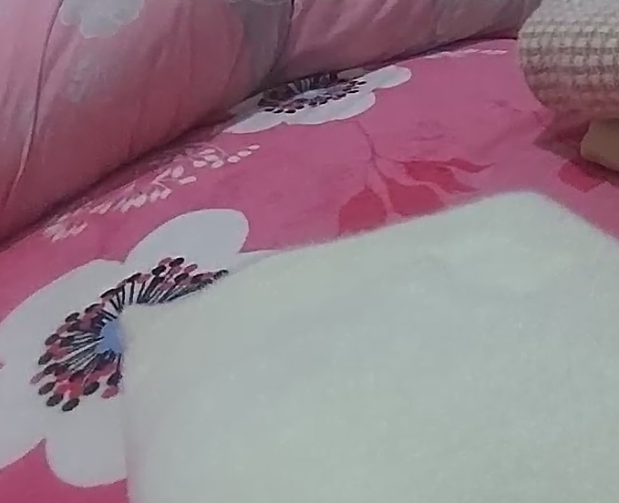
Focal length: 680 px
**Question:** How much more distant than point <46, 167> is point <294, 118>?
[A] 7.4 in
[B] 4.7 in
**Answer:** [B] 4.7 in

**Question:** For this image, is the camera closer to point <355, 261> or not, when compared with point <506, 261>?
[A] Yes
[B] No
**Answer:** [B] No

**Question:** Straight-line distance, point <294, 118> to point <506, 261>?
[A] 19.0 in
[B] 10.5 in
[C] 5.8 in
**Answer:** [A] 19.0 in

